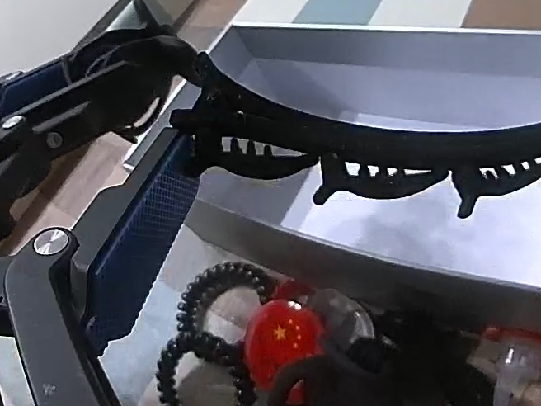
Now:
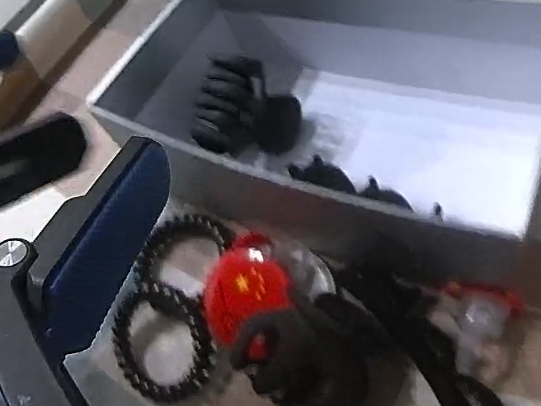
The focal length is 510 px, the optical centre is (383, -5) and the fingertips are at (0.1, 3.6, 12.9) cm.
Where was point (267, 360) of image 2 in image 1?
out of view
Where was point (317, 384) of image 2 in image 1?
out of view
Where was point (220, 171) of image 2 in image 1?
[258, 225]
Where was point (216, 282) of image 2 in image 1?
[255, 330]
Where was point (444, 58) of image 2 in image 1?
[477, 94]
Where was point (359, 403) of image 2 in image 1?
out of view
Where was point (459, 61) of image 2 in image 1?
[492, 97]
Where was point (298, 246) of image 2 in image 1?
[335, 293]
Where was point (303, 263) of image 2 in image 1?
[342, 310]
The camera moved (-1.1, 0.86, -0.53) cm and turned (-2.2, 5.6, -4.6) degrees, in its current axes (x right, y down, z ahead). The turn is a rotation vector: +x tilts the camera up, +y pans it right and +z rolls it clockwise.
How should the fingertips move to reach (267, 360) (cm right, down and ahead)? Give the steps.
In image 1: out of view, so can't triangulate
Estimated depth ≈ 13.9 cm
Right of the camera ≈ -4.0 cm
Down from the camera ≈ 12.6 cm
From the fingertips = (right, down, depth) - fingertips = (-4.0, 12.6, 13.9) - (0.1, 3.6, 12.9) = (-4.1, 9.0, 1.0) cm
If I closed now, would that point be between the fingertips? no
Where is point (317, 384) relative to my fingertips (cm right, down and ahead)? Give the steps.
In image 1: out of view, so can't triangulate
Estimated depth ≈ 12.7 cm
Right of the camera ≈ -2.1 cm
Down from the camera ≈ 12.5 cm
From the fingertips = (right, down, depth) - fingertips = (-2.1, 12.5, 12.7) - (0.1, 3.6, 12.9) = (-2.2, 8.9, -0.2) cm
If I closed now, would that point be between the fingertips? no
